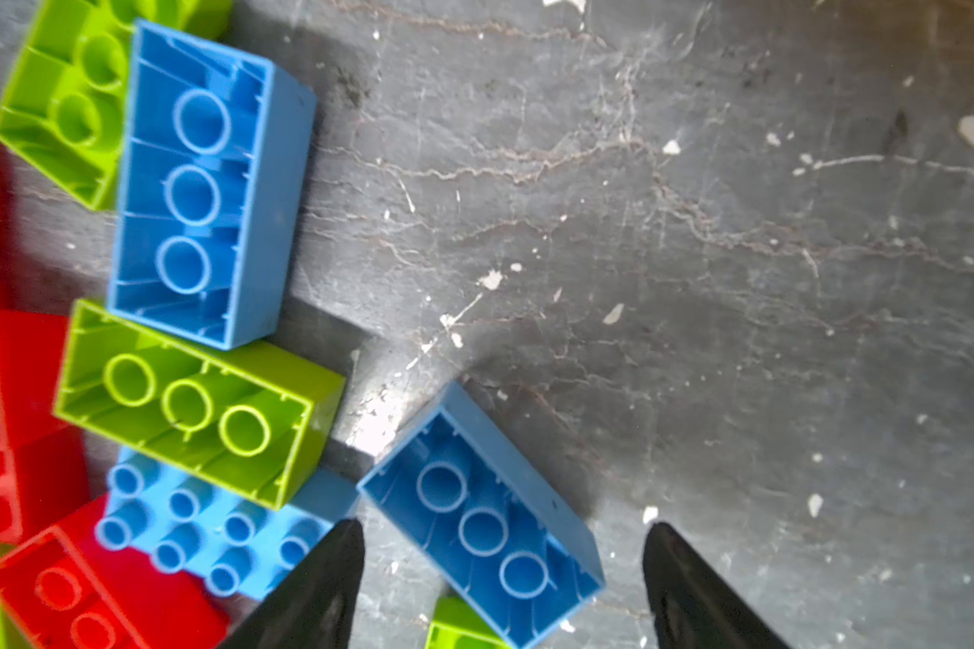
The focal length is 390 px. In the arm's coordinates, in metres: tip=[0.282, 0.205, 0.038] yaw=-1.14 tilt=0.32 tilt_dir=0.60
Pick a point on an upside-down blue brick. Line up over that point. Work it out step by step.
Upside-down blue brick: at (478, 511)
Spot straight below the gripper: (502, 512)
Offset right in the picture ≈ -0.007 m
Offset up in the picture ≈ -0.002 m
Picture right, in the arm's axes = (cos(yaw), sin(yaw)) = (cos(-1.14), sin(-1.14)) = (0.418, -0.909)
Picture up, in the arm's axes = (-sin(yaw), cos(yaw)) = (0.909, 0.418)
Move = offset right · picture right + offset up · picture up = -0.007 · (0.418, -0.909) + (-0.002) · (0.909, 0.418) = (-0.005, 0.006) m
New position = tip + move = (0.282, 0.205) + (-0.005, 0.006) = (0.277, 0.211) m
Length of the move = √((-0.005)² + 0.006²) = 0.008 m
Lined up before the move (within 0.02 m)? 0.008 < 0.02, so yes
